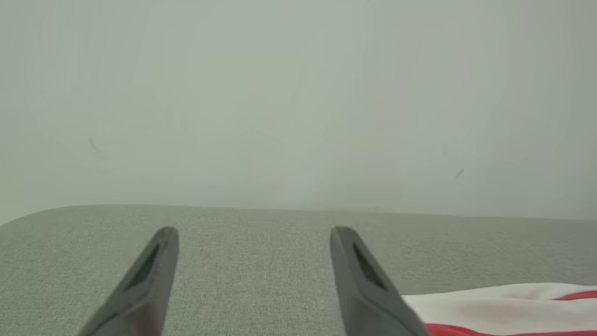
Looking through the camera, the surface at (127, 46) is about 512 millimetres away.
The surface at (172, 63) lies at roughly 524 millimetres from the camera.
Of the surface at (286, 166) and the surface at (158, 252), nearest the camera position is the surface at (158, 252).
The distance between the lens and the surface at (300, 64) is 539 millimetres.
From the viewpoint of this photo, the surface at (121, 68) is 520 millimetres away.
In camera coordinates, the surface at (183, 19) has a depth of 509 millimetres.
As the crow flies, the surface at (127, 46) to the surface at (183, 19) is 86 millimetres.
